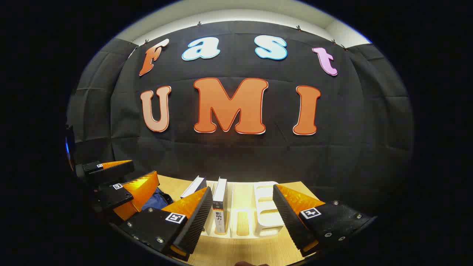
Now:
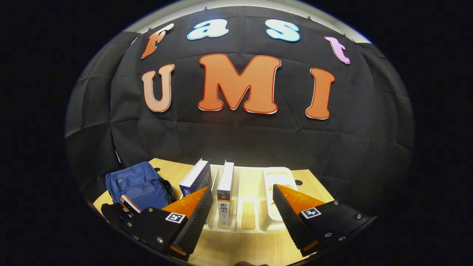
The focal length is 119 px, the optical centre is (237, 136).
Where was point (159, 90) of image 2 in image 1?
[157, 111]
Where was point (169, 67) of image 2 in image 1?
[166, 89]
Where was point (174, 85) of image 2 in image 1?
[172, 106]
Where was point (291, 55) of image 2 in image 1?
[277, 74]
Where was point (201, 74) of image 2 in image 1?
[196, 97]
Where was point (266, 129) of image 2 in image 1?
[257, 148]
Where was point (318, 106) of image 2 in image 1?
[305, 122]
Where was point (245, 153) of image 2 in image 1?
[239, 169]
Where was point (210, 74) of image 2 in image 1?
[204, 98]
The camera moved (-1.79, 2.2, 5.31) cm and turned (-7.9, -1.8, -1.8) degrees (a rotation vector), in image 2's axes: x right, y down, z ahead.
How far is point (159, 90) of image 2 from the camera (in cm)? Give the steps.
In image 1: (157, 111)
Lens distortion: too large to triangulate
Estimated depth ≈ 48.7 cm
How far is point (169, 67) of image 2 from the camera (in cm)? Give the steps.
In image 1: (166, 89)
Lens distortion: too large to triangulate
Estimated depth ≈ 42.7 cm
